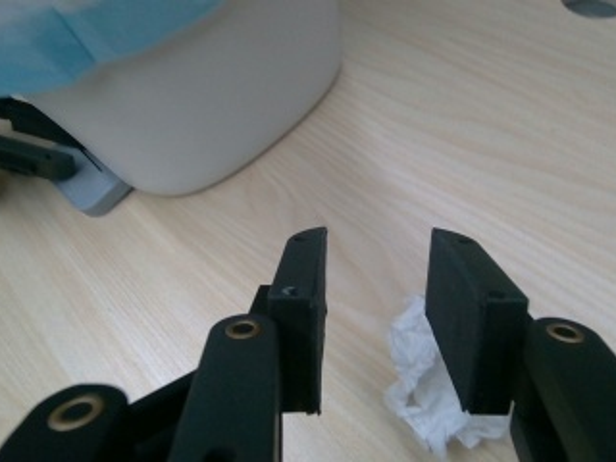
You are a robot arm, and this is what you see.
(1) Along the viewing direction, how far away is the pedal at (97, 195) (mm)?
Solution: About 264 mm
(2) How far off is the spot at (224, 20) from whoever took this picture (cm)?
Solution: About 19.1 cm
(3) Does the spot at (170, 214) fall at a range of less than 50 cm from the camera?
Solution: Yes
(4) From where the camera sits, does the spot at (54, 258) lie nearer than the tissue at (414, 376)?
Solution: No
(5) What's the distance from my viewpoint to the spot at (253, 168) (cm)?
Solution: About 26.6 cm
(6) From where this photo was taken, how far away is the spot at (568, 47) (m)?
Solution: About 0.267 m
